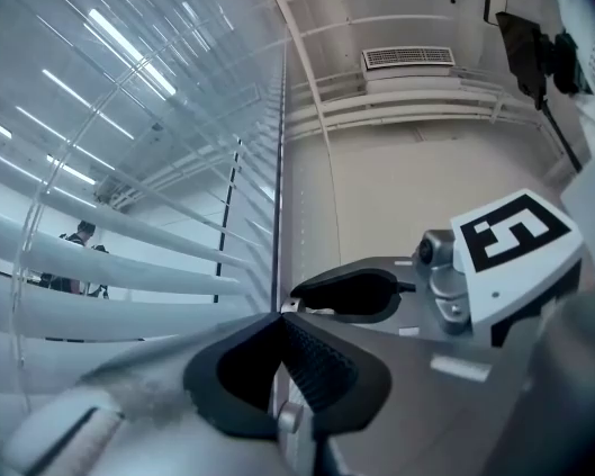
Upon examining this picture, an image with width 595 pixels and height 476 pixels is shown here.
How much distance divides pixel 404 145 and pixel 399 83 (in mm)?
705

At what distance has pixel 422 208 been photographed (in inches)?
57.87

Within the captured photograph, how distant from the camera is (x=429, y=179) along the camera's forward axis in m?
1.520

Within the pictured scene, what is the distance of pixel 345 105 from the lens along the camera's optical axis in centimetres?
139.2

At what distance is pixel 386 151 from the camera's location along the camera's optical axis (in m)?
1.747

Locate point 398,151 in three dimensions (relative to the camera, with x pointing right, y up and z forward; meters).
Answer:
(1.200, 0.974, 1.702)

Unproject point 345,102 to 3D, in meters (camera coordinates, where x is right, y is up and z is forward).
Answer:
(0.516, 1.318, 1.374)

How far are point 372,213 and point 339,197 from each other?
0.377 meters

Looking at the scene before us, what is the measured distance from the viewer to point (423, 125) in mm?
1689

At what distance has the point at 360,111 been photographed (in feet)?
4.781

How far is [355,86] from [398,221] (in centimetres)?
166.8

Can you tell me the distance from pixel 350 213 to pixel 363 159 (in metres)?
0.713

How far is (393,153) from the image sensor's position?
67.50 inches

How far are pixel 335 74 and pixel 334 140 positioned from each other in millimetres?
852

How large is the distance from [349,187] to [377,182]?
0.302 meters

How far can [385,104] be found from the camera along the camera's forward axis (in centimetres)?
138.1

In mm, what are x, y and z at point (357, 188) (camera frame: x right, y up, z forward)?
(635, 512, 1713)

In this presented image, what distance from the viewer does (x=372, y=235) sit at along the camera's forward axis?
1537mm
